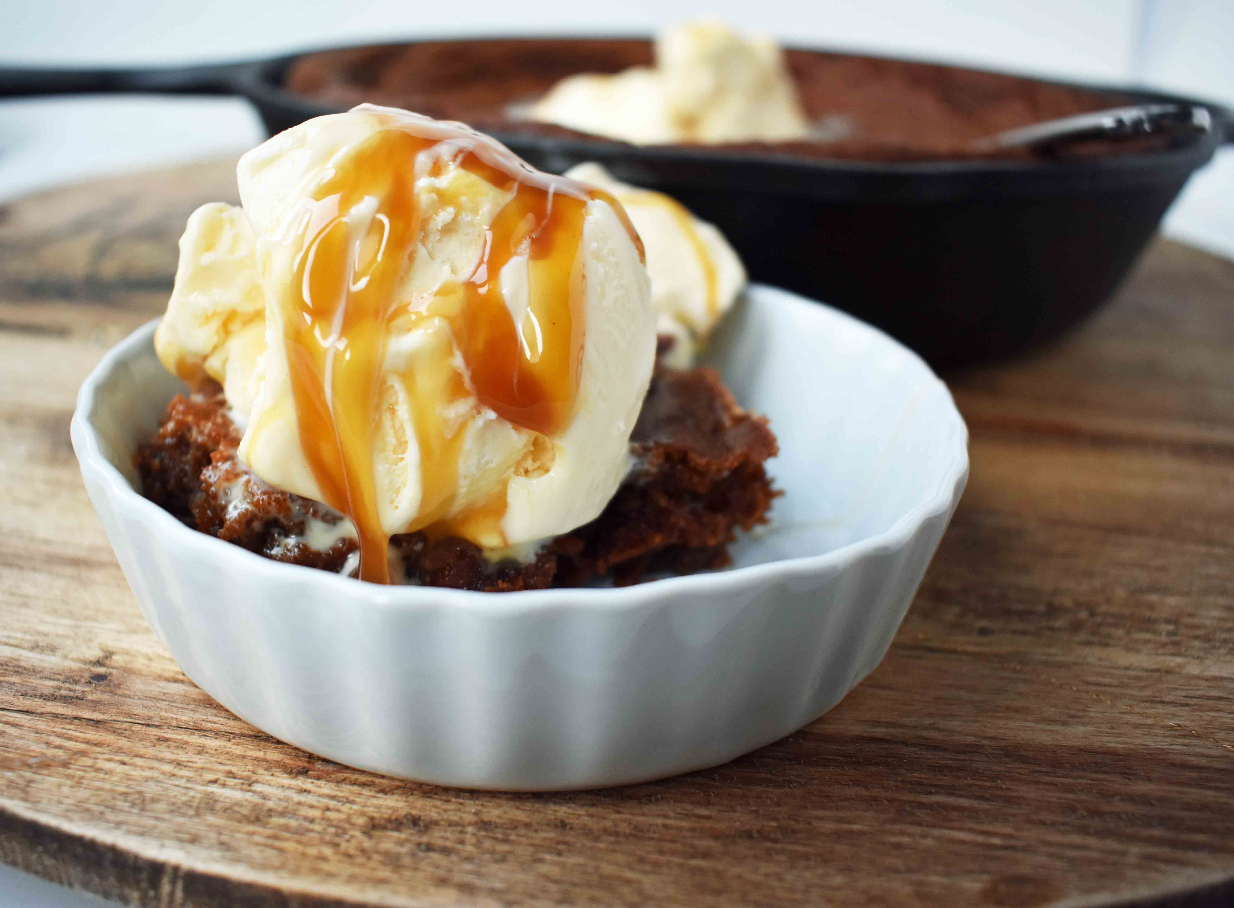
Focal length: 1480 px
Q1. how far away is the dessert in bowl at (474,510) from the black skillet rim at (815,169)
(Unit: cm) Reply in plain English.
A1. Measured in 3D, the distance from the black skillet rim at (815,169) to the dessert in bowl at (474,510) is 12.8 cm.

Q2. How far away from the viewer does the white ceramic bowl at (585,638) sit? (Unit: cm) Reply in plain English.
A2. The white ceramic bowl at (585,638) appears at a camera distance of 19.9 cm.

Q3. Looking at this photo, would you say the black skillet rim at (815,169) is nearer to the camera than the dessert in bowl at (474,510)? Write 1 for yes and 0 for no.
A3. 0

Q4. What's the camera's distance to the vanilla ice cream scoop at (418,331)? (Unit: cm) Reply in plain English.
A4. Seen from the camera, the vanilla ice cream scoop at (418,331) lies at a depth of 21.7 cm.

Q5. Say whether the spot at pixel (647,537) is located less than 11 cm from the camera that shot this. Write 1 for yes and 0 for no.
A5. 0

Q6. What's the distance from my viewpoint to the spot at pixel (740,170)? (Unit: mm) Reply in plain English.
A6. Relative to the camera, the spot at pixel (740,170) sits at a depth of 320 mm.

